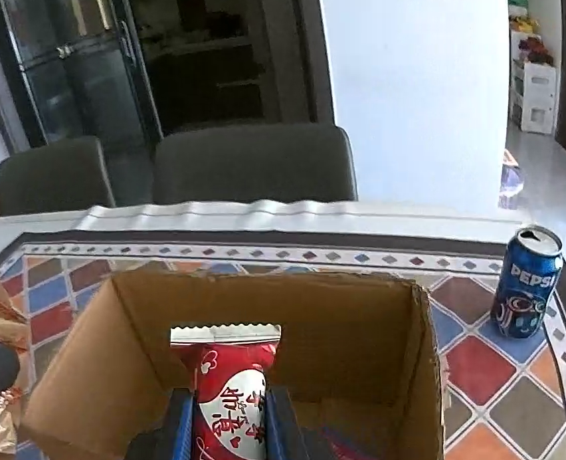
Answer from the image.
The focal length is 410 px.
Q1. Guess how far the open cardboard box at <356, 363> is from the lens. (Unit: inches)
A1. That's 11.8 inches.

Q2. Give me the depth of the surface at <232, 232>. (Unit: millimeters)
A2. About 621 millimeters from the camera.

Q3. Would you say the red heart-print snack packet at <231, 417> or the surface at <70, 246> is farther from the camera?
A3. The surface at <70, 246> is the more distant one.

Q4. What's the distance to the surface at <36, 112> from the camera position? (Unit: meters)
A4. Approximately 1.674 meters.

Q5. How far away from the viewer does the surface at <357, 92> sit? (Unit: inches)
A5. Maybe 50.4 inches.

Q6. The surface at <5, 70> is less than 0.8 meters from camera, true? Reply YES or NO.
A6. NO.

